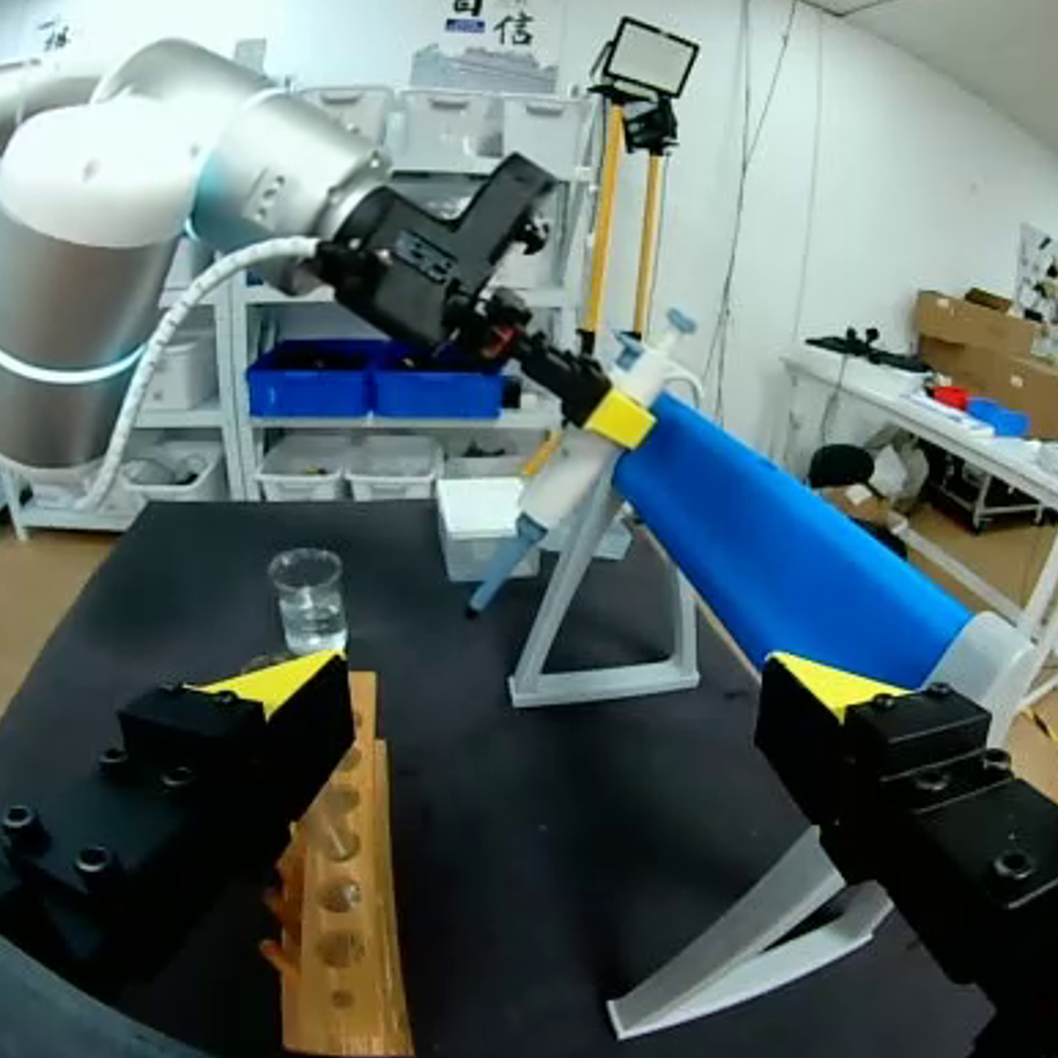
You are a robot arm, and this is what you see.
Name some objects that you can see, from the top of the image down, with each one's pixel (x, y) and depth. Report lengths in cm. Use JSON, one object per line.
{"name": "white storage bin", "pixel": [365, 111], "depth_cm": 147.7}
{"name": "white storage bin", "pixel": [549, 130], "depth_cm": 164.0}
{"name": "cardboard box", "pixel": [938, 316], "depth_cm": 256.8}
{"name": "white storage bin", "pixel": [185, 374], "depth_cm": 164.8}
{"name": "blue storage bin", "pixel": [297, 376], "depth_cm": 169.8}
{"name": "blue storage bin", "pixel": [398, 390], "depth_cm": 177.9}
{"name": "white storage bin", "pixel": [302, 467], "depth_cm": 196.3}
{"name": "white storage bin", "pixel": [379, 467], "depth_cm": 203.6}
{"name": "white storage bin", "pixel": [171, 472], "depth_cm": 181.2}
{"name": "white storage bin", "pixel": [475, 516], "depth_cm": 62.0}
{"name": "blue cylinder", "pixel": [782, 568], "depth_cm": 21.1}
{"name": "white stand", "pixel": [530, 683], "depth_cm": 44.2}

